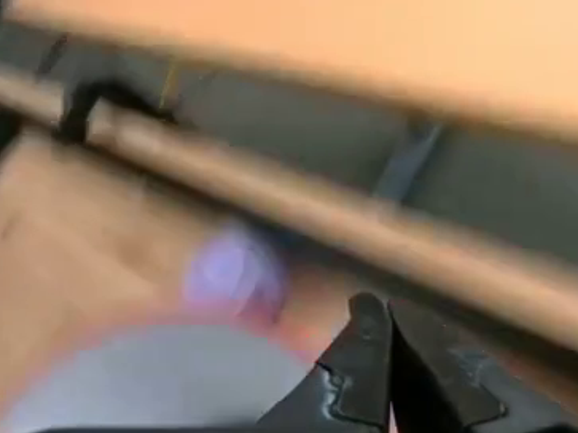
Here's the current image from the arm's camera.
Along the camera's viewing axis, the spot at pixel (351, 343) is 8 cm out.
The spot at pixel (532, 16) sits 30 cm from the camera.
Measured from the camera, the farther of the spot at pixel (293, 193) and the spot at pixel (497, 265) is the spot at pixel (293, 193).
